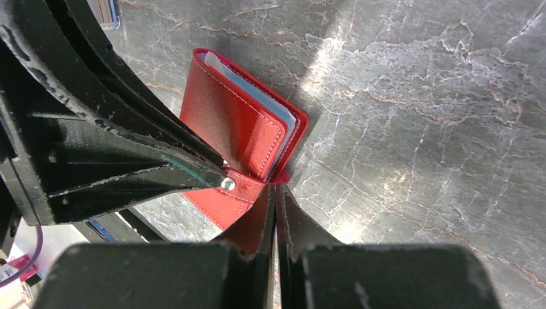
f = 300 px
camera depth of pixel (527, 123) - 4.5 inches.
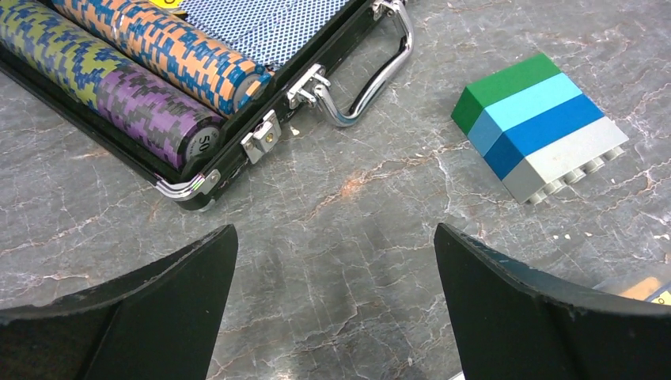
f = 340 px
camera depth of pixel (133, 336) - 2.9 inches.
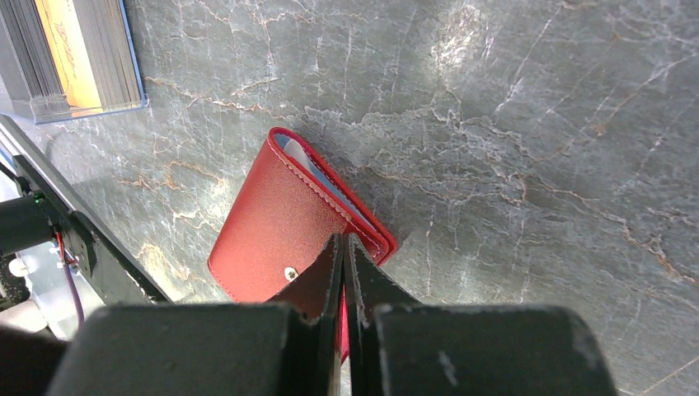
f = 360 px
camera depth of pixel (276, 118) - 6.8 inches.
